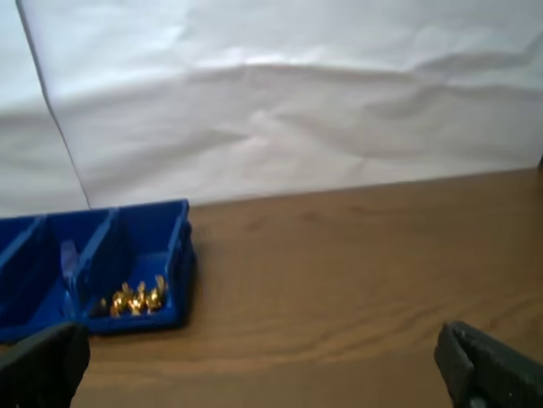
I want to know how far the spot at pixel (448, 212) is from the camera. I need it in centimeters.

56.9

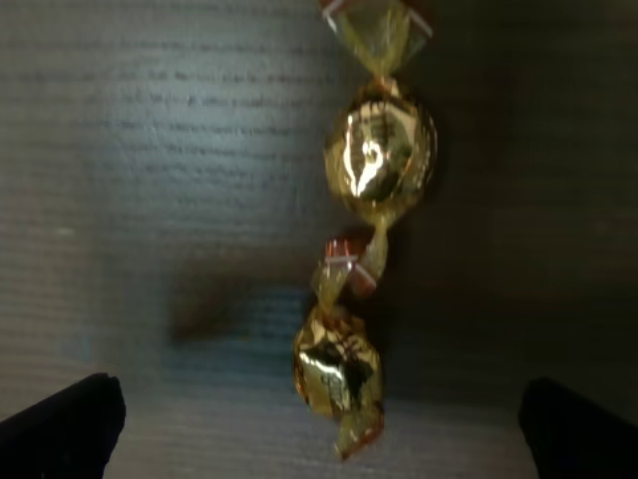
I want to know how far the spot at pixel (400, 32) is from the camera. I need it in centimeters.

8.5

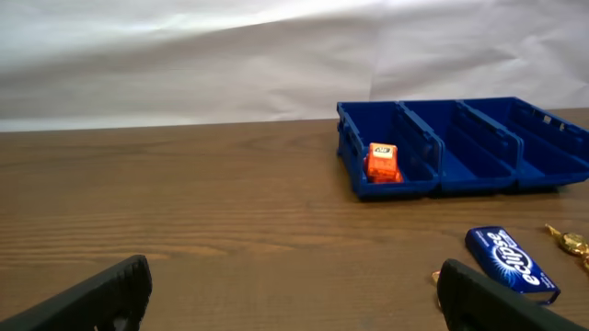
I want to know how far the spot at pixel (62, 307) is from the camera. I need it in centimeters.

6.6

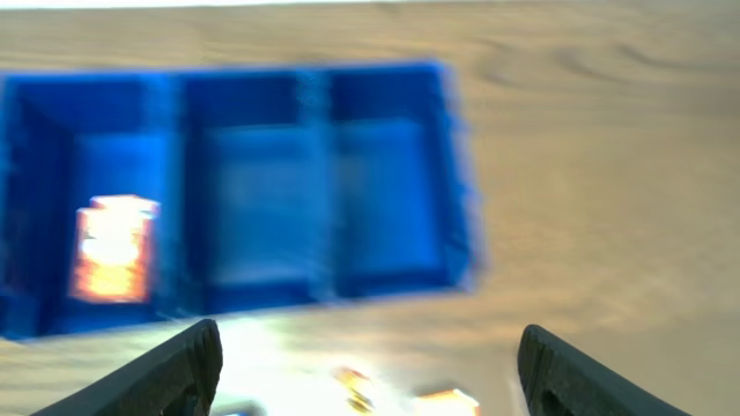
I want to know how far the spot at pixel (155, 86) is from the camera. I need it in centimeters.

24.9

